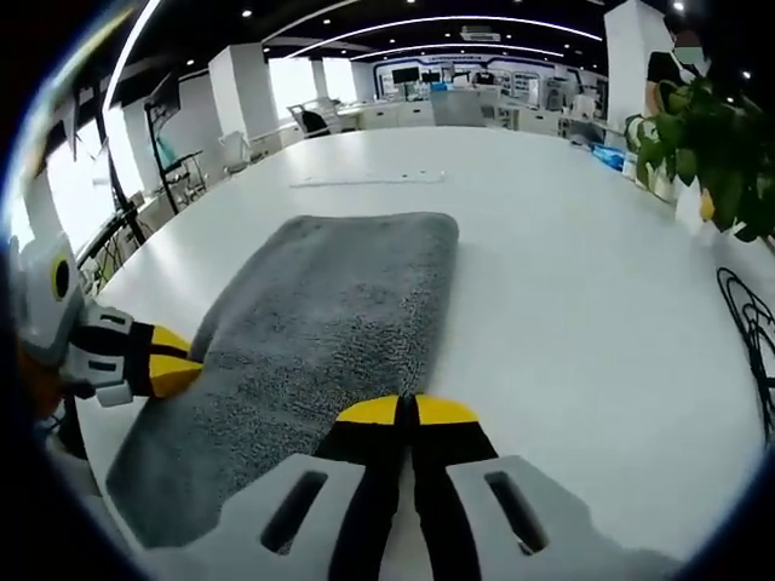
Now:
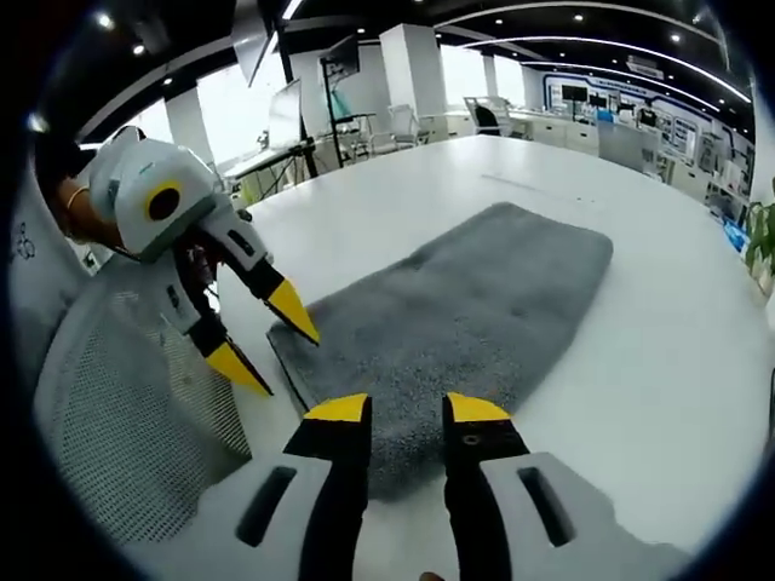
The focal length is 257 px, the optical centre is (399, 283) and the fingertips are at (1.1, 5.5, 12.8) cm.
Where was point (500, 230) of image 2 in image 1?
[293, 256]
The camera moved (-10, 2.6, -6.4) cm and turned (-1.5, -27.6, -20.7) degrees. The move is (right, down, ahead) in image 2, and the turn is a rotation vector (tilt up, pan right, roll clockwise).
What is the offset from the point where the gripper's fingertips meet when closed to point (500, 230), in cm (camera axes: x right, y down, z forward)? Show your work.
Match in image 1: (293, 256)
Lens distortion: too large to triangulate
Depth by eye ≈ 29.4 cm
Right of the camera ≈ 12.5 cm
Down from the camera ≈ -6.5 cm
From the fingertips = (right, down, depth) − fingertips = (12.5, -6.5, 29.4) − (1.1, 5.5, 12.8) = (11.4, -12.0, 16.6) cm
Between the fingers? no
